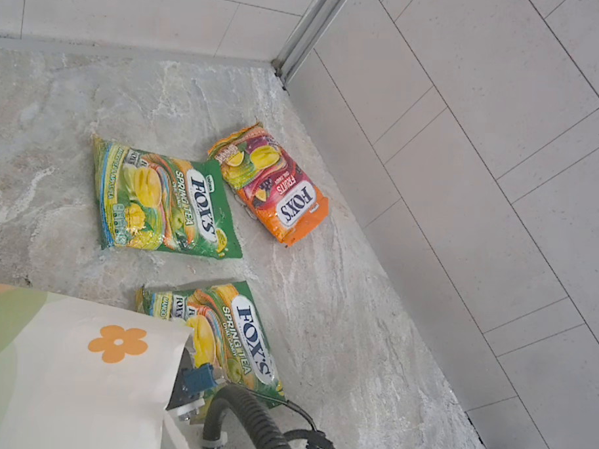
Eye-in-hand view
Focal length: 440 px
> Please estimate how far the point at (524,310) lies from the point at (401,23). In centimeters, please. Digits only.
41
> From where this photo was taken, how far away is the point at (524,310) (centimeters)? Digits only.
65
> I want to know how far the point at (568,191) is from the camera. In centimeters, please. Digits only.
61
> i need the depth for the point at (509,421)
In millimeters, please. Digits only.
677
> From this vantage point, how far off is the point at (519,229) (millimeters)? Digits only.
646
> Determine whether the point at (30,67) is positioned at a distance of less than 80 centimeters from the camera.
yes
